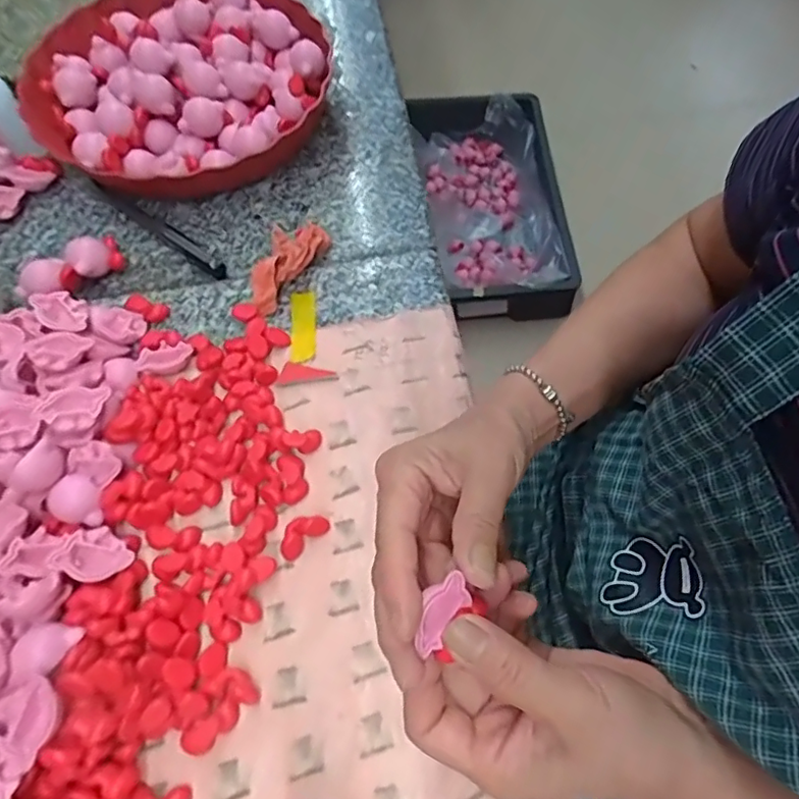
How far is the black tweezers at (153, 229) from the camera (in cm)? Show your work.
Opposite edges: (89, 179), (226, 277)
Physical size across the line of sight ≈ 13.4 cm
Size in the image = √((226 − 89)² + (277 − 179)²) = 168 px
Focal length ≈ 570 px
Distance = focal length × physical size ÷ size in the image = 570 × 13.4 ÷ 168 = 45.5 cm
